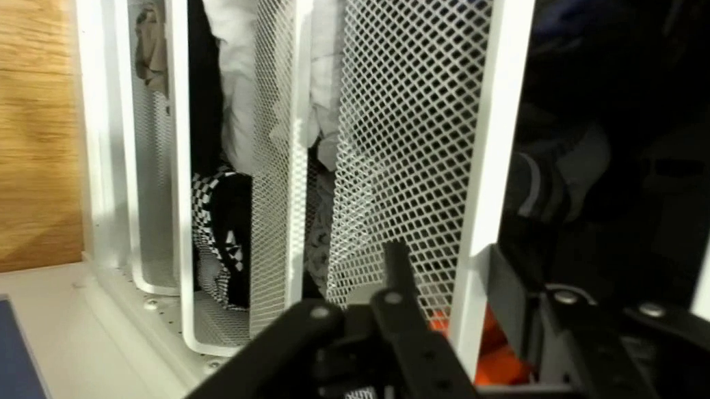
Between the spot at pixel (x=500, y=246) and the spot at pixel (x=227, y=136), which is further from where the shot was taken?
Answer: the spot at pixel (x=227, y=136)
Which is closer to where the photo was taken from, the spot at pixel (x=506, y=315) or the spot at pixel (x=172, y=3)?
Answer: the spot at pixel (x=506, y=315)
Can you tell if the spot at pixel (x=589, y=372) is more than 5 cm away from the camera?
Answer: yes
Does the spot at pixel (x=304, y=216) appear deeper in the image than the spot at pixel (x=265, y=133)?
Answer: no
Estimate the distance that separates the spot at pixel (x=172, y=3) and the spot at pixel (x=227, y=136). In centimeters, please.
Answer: approximately 13 cm
